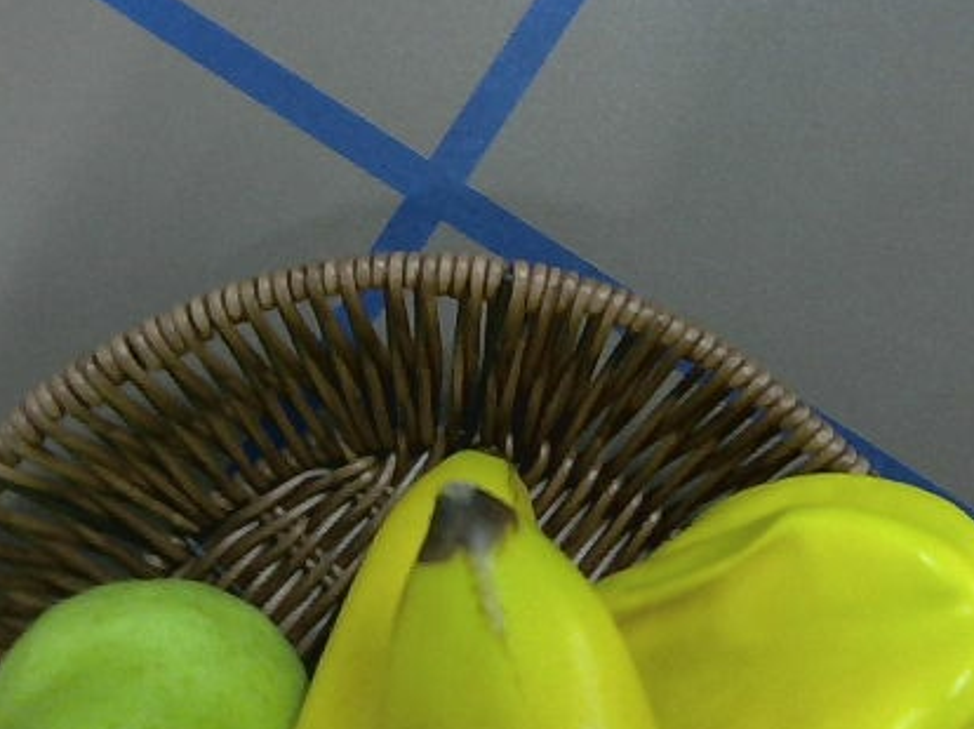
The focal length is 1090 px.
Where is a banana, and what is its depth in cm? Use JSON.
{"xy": [516, 709], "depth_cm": 13.6}
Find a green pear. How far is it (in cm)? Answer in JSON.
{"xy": [144, 701], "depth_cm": 17.7}
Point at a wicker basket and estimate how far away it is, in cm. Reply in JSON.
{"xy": [234, 443], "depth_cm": 22.0}
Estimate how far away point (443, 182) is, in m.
0.248
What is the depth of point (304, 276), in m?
0.206
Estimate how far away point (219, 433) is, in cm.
21.9
